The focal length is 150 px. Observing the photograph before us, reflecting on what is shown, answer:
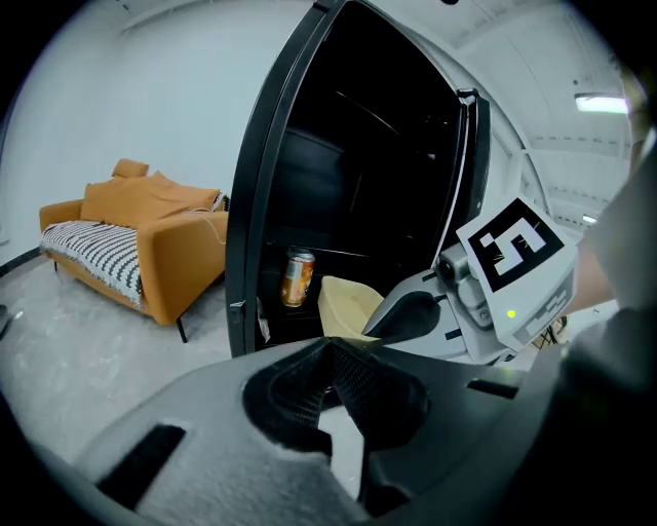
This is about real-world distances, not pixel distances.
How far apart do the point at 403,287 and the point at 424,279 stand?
24mm

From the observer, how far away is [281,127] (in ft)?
0.365

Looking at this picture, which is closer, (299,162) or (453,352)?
(453,352)

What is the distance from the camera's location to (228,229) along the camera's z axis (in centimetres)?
12.9

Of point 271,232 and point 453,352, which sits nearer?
point 453,352

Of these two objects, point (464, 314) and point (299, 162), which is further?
point (299, 162)

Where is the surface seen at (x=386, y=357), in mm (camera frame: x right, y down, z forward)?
(31, 51, 72)

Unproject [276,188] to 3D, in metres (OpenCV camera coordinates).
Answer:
(-0.141, -0.203, 0.393)

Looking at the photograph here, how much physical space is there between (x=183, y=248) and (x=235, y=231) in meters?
0.588

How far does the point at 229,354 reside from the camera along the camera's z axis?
22.23 inches

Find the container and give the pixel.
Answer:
(349, 305)

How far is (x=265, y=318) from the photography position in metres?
0.268

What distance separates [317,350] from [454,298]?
0.389 feet

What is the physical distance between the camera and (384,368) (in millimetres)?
62

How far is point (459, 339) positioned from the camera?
0.090 m

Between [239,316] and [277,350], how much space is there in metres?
0.111

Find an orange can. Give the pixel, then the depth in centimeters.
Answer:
(298, 276), 29.4 centimeters

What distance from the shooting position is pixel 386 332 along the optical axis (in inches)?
6.09

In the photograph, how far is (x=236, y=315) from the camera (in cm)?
16.1
